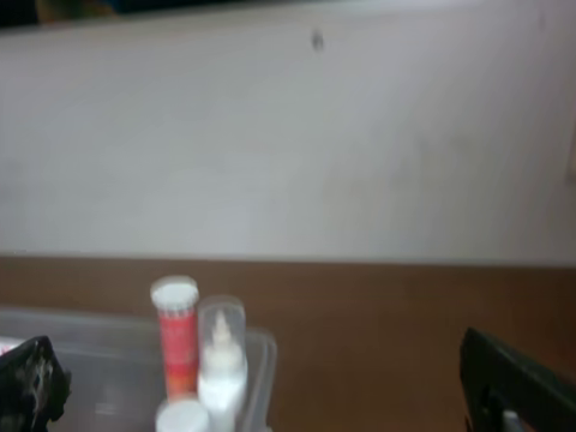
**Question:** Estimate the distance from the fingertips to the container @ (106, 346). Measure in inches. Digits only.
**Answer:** 11.0

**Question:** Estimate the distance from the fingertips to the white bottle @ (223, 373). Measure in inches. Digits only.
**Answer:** 6.5

